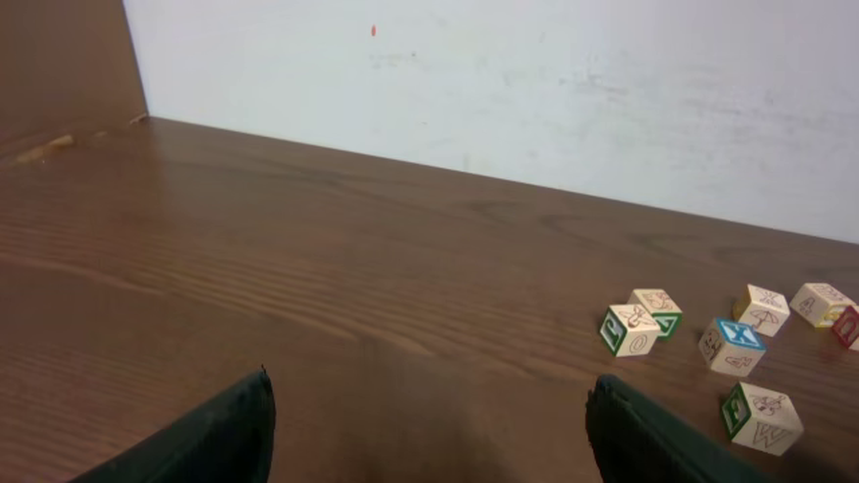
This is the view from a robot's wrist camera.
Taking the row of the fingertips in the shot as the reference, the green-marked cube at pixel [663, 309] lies above it.
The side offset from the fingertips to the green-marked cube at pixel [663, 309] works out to 18.9 cm right.
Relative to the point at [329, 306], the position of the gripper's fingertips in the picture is lower.
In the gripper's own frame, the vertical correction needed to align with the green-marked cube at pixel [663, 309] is 13.2 cm down.
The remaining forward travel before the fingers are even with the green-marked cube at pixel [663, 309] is 22.3 cm.
